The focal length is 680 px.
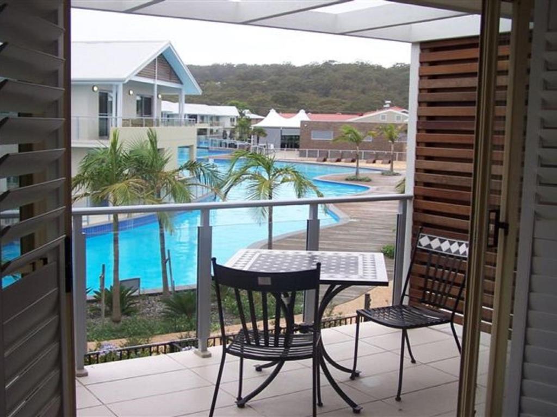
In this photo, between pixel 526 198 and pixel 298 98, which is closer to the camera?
pixel 526 198

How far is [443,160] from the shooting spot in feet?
17.6

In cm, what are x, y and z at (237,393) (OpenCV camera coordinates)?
(-23, 104, 381)

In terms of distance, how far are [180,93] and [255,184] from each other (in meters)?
9.54

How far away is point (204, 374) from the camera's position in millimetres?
4121

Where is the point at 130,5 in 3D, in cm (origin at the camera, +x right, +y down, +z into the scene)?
(-98, -135, 454)

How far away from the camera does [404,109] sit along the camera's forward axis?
6840 millimetres

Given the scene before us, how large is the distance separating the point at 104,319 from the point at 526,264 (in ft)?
8.60

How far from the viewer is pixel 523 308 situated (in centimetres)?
271

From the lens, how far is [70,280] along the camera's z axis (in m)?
1.78

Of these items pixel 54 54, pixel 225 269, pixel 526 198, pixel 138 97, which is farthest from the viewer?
pixel 138 97

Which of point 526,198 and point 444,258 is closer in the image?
point 526,198

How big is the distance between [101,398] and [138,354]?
71cm

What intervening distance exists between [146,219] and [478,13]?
243 centimetres

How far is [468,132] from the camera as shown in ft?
16.9

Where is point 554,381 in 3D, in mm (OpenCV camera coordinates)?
(1083, 683, 2686)

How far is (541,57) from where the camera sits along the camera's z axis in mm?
2582

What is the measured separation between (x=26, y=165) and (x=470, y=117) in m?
4.24

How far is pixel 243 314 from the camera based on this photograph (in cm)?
339

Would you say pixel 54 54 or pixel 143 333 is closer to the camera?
pixel 54 54

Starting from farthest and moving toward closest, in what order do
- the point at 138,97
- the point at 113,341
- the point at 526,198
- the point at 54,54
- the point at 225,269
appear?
the point at 138,97 → the point at 113,341 → the point at 225,269 → the point at 526,198 → the point at 54,54

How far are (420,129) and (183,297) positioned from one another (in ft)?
7.76

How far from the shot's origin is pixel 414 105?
553 centimetres
